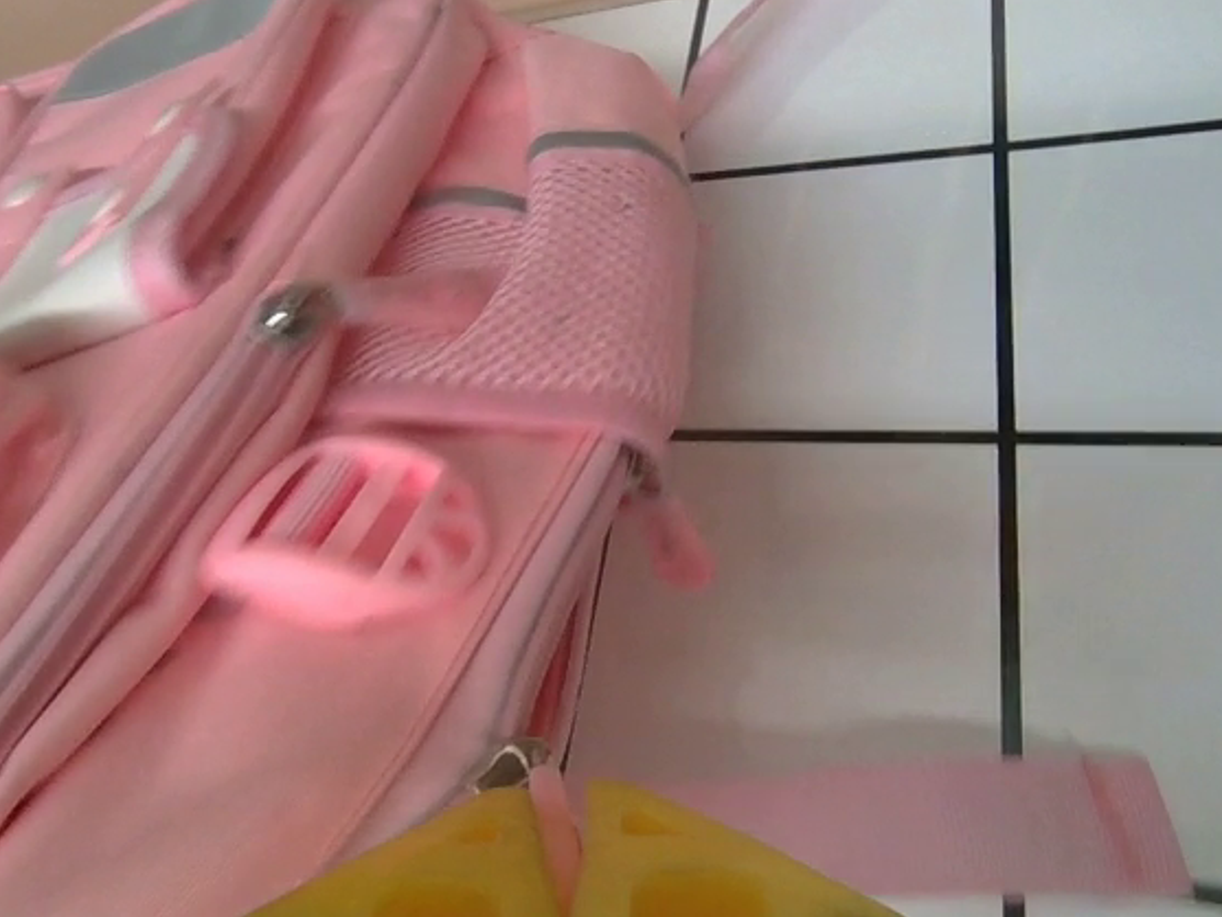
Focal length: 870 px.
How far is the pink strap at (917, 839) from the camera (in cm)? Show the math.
True size: about 2.5 cm
Opposite edges: (917, 764), (917, 891)
Size in the image = 891 - 764 = 127 px
Distance = focal length * true size / size in the image = 870 * 2.5 / 127 = 17.1 cm
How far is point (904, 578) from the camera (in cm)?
20.6
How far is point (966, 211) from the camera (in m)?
0.247
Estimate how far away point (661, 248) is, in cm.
18.0
